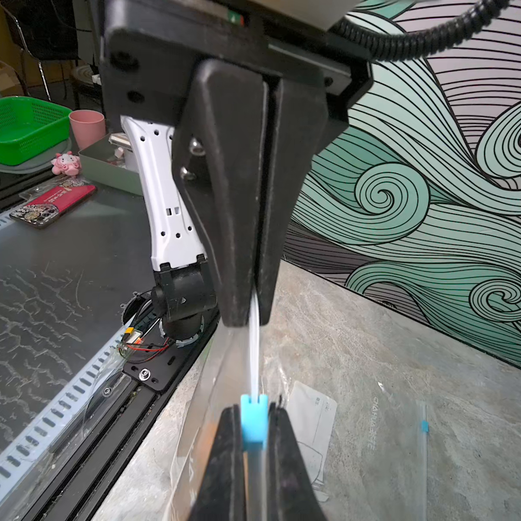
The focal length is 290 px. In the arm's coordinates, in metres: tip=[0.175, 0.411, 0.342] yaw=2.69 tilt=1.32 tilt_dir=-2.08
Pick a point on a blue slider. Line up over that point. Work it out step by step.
Blue slider: pixel (252, 421)
Where the gripper would land: (262, 424)
Error right in the image ≈ -0.004 m
Error up in the image ≈ -0.002 m
Image right, in the arm's axes = (cos(yaw), sin(yaw)) = (cos(2.69), sin(2.69)) = (-0.900, 0.436)
Image up, in the arm's axes = (-sin(yaw), cos(yaw)) = (-0.436, -0.900)
Move = error right * image right + error up * image up = -0.004 * (-0.900, 0.436) + (-0.002) * (-0.436, -0.900) = (0.004, 0.000) m
Target = tip + move = (0.175, 0.411) + (0.004, 0.000) = (0.179, 0.411) m
Distance to move = sqrt(0.004^2 + 0.000^2) = 0.004 m
Lined up already (within 0.02 m)? 0.004 < 0.02, so yes
